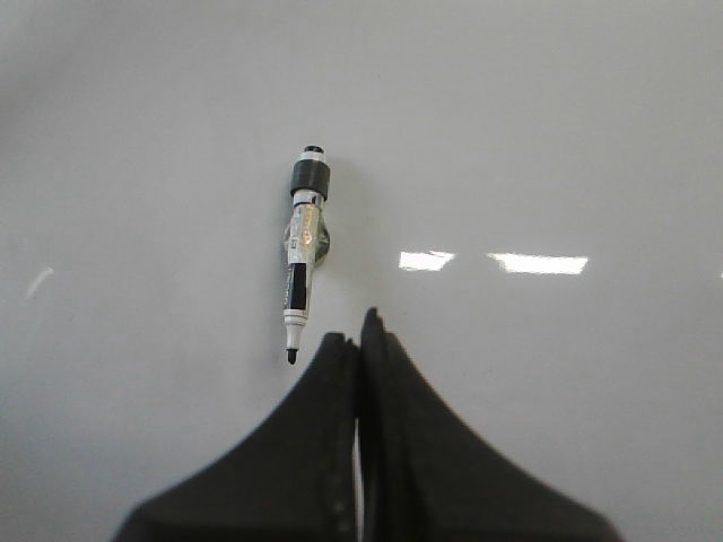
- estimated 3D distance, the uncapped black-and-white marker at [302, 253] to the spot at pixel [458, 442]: 10.5 in
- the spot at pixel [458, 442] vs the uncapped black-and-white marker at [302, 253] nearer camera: the spot at pixel [458, 442]
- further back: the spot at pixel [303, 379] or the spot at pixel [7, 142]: the spot at pixel [7, 142]
